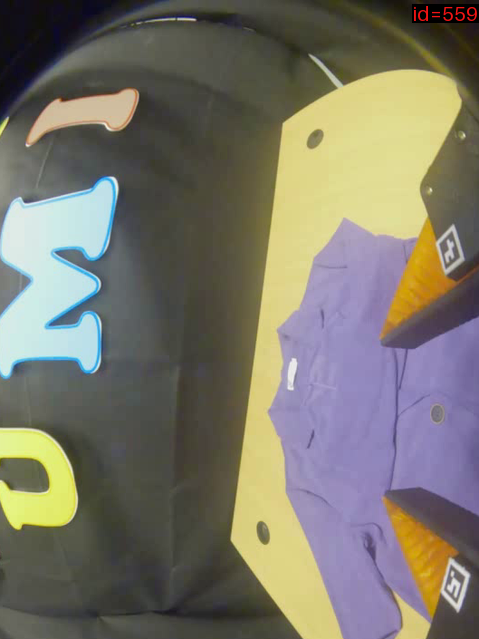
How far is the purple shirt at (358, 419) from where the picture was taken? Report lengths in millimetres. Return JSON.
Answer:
{"value_mm": 318}
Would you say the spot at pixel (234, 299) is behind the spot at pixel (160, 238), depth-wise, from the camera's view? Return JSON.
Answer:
{"value": true}
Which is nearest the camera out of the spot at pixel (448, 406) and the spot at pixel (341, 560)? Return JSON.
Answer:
{"value": "spot at pixel (448, 406)"}
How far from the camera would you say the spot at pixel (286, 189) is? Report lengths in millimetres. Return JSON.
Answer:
{"value_mm": 586}
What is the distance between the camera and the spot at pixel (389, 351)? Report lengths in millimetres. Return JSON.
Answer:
{"value_mm": 290}
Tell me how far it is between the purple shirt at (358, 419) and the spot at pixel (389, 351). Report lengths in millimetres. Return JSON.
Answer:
{"value_mm": 99}
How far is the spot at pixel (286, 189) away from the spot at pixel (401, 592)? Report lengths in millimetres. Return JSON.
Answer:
{"value_mm": 718}
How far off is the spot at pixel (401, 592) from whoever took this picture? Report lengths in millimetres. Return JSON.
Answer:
{"value_mm": 163}
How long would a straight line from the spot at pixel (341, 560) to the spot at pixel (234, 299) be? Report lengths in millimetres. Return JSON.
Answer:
{"value_mm": 512}
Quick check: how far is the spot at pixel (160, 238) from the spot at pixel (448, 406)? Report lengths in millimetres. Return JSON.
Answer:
{"value_mm": 544}
